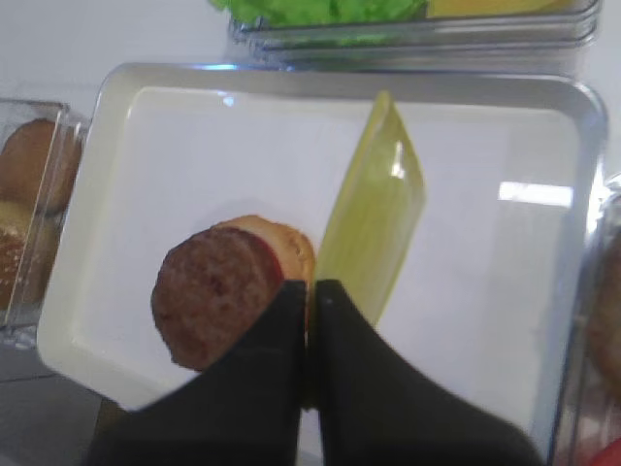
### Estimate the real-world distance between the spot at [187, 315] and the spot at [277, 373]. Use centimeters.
About 23.5cm.

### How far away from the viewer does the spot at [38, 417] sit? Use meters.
About 1.390m.

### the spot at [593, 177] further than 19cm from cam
Yes.

